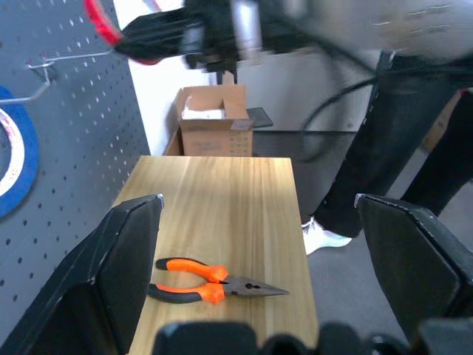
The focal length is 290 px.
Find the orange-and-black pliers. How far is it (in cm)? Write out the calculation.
Pixel: (222, 285)
Edge pixels: (218, 265), (218, 302)
Size in the image = 302 - 265 = 37 px
True size ≈ 4.1 cm
Distance from the camera = focal length × true size / size in the image = 290 × 4.1 / 37 = 32.1 cm
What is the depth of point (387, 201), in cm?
8.9
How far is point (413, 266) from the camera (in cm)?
7.4
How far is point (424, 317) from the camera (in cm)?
7.0
